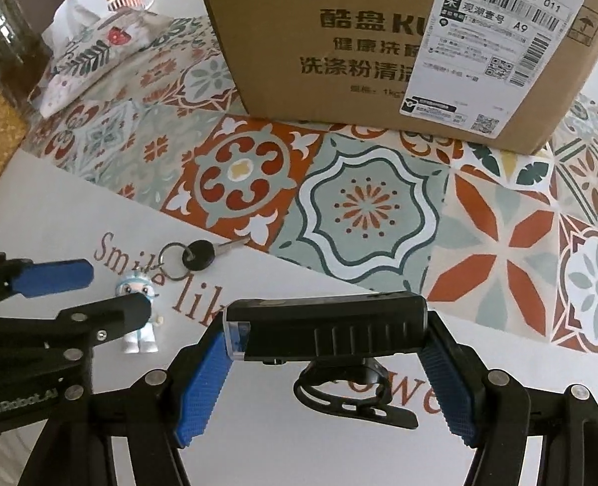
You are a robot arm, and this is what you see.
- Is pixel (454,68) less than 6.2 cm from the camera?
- nope
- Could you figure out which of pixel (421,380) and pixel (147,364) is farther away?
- That's pixel (147,364).
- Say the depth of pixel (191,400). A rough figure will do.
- I'd say 7 cm.
